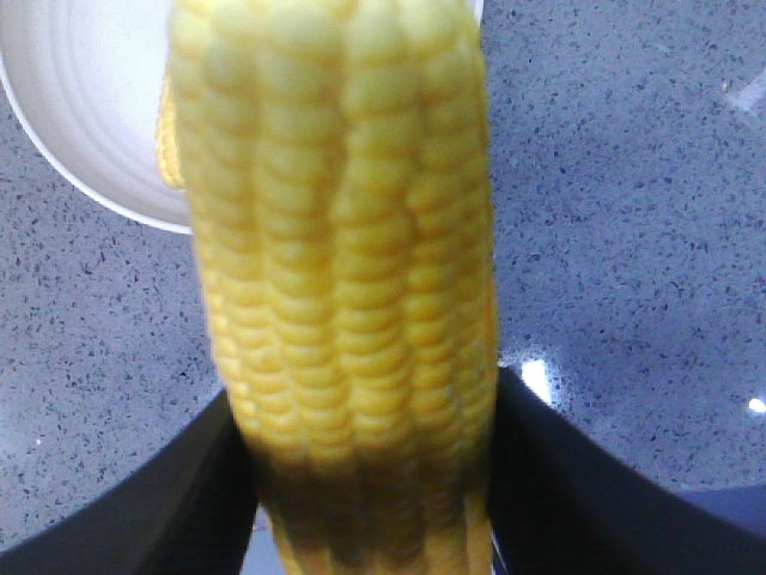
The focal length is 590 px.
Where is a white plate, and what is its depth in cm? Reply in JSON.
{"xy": [80, 60], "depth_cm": 25.0}
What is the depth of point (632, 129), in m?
0.239
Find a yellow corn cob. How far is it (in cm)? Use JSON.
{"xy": [330, 126], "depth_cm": 6.7}
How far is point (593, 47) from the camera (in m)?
0.242
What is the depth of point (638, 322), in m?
0.234
